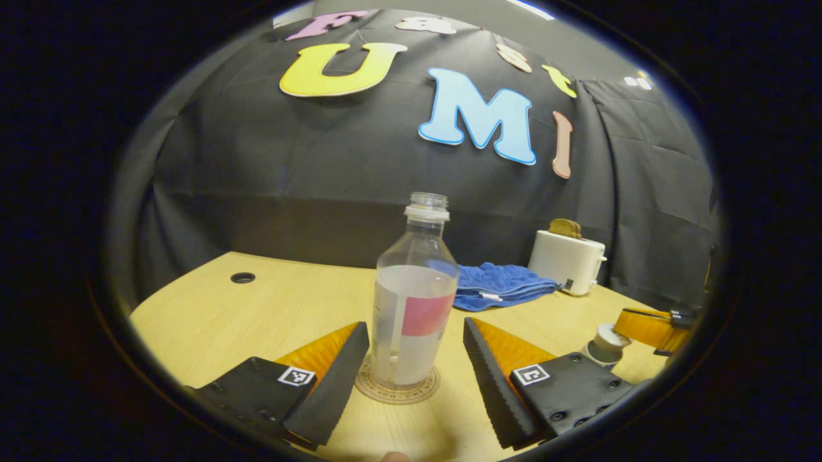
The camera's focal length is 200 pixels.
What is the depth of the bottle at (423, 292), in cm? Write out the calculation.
Actual size ≈ 5.2 cm
Edges: (375, 286), (454, 296)
Size in pixels = √((454 − 375)² + (296 − 286)²) = 80 px
Depth = focal length × actual size / size in pixels = 200 × 5.2 / 80 = 13.0 cm
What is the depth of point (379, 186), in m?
0.449
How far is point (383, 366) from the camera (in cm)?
13.8
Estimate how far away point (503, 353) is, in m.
0.087
